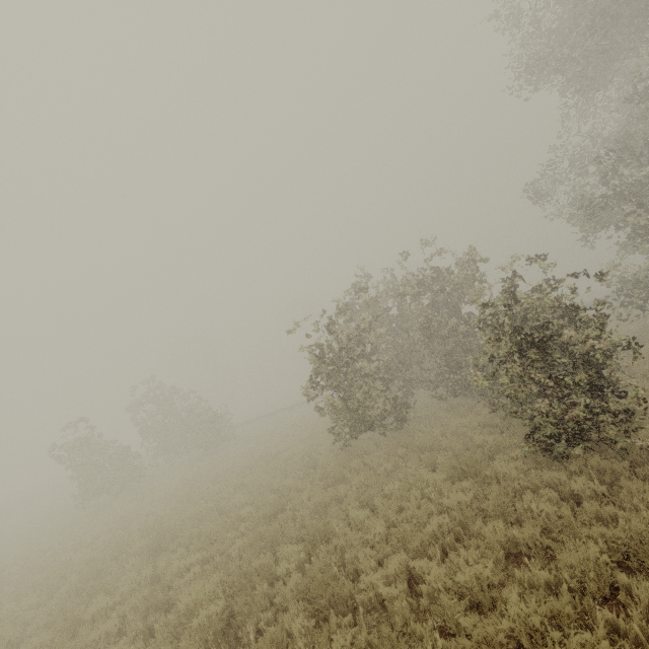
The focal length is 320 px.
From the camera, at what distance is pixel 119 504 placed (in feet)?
64.6

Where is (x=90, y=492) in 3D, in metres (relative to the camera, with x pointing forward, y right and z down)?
(20.12, -14.50, 10.41)

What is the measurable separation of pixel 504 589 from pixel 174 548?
9464 mm

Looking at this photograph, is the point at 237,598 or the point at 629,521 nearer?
the point at 629,521

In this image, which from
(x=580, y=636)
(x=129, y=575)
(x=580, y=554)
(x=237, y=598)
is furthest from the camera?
(x=129, y=575)

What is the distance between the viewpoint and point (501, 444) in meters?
8.90

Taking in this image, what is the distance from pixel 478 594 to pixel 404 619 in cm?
114

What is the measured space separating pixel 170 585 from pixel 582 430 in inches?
404

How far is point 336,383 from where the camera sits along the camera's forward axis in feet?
33.3

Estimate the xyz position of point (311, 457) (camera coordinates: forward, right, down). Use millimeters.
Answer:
(13539, -529, 5564)

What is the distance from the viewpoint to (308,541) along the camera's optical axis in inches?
306

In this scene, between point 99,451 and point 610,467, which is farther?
point 99,451

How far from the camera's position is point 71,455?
21.4 metres

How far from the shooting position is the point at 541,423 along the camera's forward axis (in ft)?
21.7

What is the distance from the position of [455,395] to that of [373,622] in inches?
374

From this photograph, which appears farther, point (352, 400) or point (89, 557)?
point (89, 557)

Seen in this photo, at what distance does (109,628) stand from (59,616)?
300 cm

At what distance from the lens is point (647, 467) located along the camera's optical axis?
6293 millimetres

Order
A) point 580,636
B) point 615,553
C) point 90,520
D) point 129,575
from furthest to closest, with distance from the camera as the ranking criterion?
point 90,520 > point 129,575 > point 615,553 > point 580,636

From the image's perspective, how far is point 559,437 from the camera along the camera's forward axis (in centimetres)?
675
